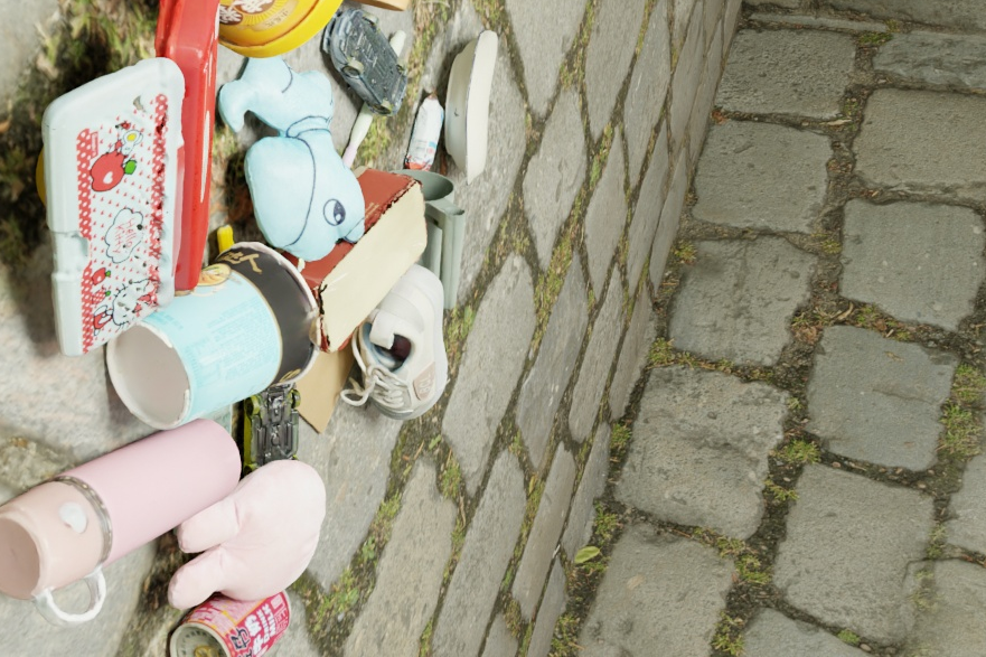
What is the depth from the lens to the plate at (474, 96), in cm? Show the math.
Opposite edges: (482, 30), (466, 179)
Physical size parallel to the image plane ≈ 16.4 cm
Size in pixels = √((482 - 466)² + (179 - 30)²) = 150 px
Focal length ≈ 1030 px
Depth = focal length × physical size / size in pixels = 1030 × 16.4 / 150 = 112.6 cm
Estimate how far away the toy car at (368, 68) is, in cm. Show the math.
Opposite edges: (331, 20), (400, 105)
Physical size parallel to the image plane ≈ 9.7 cm
Size in pixels = √((400 - 331)² + (105 - 20)²) = 109 px
Depth = focal length × physical size / size in pixels = 1030 × 9.7 / 109 = 91.7 cm
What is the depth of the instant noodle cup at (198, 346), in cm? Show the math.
Opposite edges: (132, 414), (304, 280)
Physical size parallel to the image plane ≈ 15.1 cm
Size in pixels = √((304 - 132)² + (414 - 280)²) = 218 px
Depth = focal length × physical size / size in pixels = 1030 × 15.1 / 218 = 71.3 cm
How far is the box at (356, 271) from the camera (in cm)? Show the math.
Opposite edges: (419, 183), (321, 349)
Physical size parallel to the image plane ≈ 16.6 cm
Size in pixels = √((419 - 321)² + (349 - 183)²) = 193 px
Depth = focal length × physical size / size in pixels = 1030 × 16.6 / 193 = 88.6 cm
